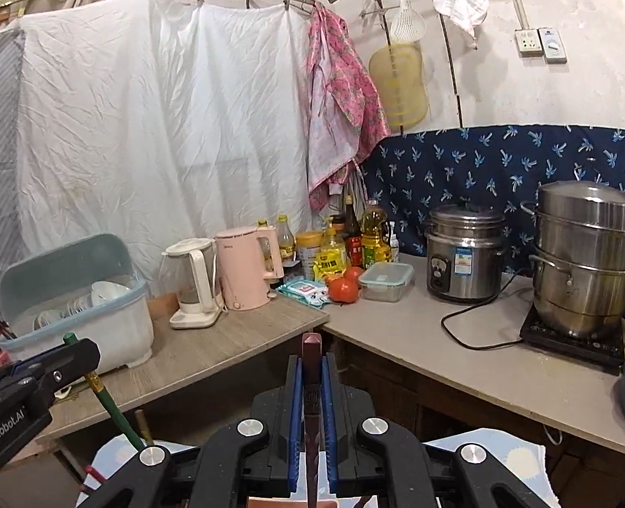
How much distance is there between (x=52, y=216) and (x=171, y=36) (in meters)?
0.67

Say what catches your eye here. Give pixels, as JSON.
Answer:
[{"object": "green chopstick", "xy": [114, 412]}, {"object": "dark reddish chopstick", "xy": [311, 435]}]

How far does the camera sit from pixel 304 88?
1165 millimetres

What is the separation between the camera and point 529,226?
878 mm

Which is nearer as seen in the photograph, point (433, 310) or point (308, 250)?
point (433, 310)

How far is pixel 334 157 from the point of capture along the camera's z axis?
1248 millimetres

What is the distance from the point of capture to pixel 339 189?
4.251 ft

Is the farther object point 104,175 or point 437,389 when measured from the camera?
point 104,175

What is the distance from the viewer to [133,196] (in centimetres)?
81.5

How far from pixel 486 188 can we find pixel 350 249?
0.54m

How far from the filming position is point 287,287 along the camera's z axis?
102.4 cm

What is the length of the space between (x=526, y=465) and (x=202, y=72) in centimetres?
130.7

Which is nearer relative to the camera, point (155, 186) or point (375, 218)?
point (155, 186)

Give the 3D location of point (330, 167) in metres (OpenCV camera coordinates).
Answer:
(0.072, -0.349, 1.249)

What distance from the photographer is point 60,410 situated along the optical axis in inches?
18.50

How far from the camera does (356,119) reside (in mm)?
1159

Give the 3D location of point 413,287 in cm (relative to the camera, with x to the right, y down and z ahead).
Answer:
(33.1, 10.5, 100.7)

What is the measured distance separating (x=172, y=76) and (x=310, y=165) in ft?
2.05
